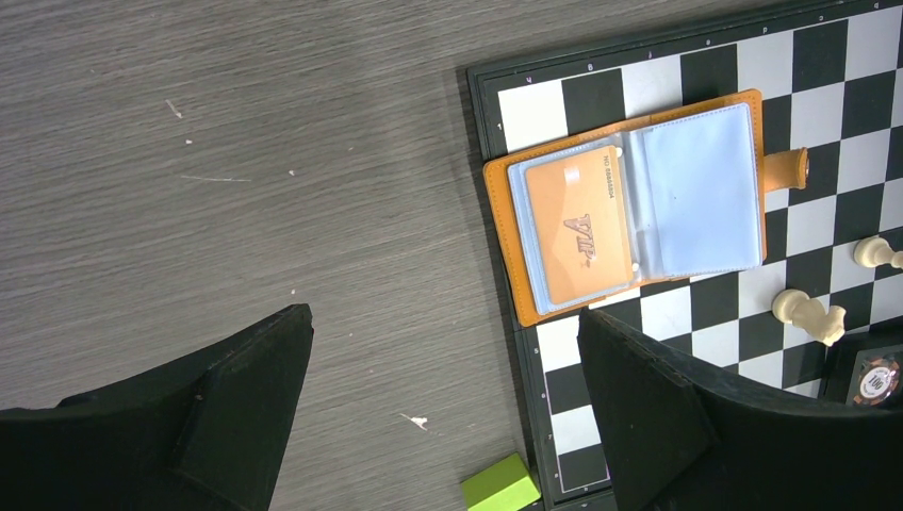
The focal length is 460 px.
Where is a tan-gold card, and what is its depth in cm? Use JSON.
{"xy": [575, 188], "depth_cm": 26.2}
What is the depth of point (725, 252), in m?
0.265
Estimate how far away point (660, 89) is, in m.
0.262
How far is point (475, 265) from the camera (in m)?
0.299
